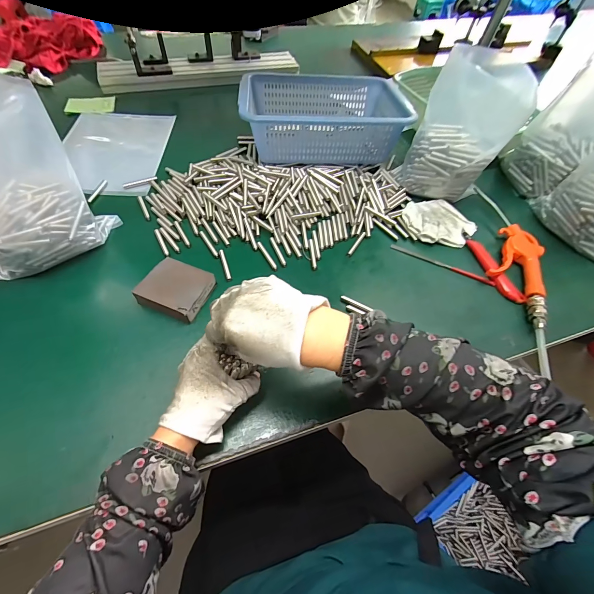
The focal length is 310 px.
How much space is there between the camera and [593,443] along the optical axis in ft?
0.651

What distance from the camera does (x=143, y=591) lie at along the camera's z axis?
0.743 feet

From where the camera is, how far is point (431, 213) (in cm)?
54.5

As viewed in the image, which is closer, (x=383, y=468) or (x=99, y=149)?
(x=99, y=149)

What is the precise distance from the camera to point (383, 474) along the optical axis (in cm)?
90.4

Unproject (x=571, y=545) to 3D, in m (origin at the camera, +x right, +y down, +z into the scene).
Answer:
(0.156, 0.141, 0.174)

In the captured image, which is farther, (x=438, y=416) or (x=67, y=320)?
(x=67, y=320)

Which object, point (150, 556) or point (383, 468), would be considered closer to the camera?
point (150, 556)

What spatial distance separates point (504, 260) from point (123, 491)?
1.815 feet

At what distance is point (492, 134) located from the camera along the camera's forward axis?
47.0 centimetres

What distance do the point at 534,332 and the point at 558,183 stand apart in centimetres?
31.0

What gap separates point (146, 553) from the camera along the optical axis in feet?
0.751

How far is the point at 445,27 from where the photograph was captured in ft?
3.147

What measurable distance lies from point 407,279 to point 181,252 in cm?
34.4

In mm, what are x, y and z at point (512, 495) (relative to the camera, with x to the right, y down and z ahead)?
(144, 132, 204)

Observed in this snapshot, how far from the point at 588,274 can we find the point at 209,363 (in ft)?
2.060

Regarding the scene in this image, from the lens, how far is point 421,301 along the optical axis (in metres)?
0.438

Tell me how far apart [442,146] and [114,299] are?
56.3 centimetres

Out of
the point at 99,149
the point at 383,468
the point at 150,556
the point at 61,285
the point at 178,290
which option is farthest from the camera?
the point at 383,468

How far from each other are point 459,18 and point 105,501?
1.347m

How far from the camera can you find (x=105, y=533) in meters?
0.221

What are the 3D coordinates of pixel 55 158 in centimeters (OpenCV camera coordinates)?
(-31.2, -17.9, 39.6)

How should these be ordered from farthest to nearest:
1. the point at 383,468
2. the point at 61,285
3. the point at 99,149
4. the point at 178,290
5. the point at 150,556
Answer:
the point at 383,468 → the point at 99,149 → the point at 61,285 → the point at 178,290 → the point at 150,556
